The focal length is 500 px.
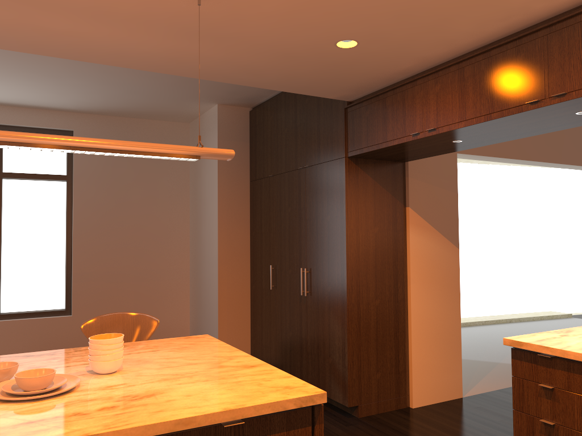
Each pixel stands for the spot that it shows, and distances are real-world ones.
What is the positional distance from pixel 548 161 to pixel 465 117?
9.34 feet

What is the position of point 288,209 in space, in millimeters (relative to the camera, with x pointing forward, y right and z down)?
(4999, -25, -87)

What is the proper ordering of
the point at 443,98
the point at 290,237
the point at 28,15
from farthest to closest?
the point at 290,237, the point at 443,98, the point at 28,15

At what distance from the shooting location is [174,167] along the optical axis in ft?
21.3

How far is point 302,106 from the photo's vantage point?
478 centimetres

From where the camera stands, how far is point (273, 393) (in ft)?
5.86

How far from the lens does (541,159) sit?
530 cm

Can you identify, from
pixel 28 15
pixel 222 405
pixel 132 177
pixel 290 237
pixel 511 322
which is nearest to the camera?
pixel 222 405

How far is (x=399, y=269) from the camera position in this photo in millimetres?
4366

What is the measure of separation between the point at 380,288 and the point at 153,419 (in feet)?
9.73

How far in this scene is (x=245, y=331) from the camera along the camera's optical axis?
574 centimetres

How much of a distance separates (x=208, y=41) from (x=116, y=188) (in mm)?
3772

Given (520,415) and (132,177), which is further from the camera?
(132,177)

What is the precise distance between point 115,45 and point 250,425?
227 cm

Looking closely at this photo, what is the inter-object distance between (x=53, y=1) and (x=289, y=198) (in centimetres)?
295

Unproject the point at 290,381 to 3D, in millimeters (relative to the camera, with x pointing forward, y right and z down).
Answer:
(1933, -1, 629)

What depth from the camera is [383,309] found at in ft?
14.0

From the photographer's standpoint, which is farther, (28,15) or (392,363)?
(392,363)

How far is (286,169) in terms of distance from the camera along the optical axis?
504 cm

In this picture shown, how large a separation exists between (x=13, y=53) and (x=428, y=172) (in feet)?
12.0

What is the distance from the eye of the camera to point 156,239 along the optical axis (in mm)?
6366

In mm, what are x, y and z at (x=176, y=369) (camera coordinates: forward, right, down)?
(2126, -483, 641)
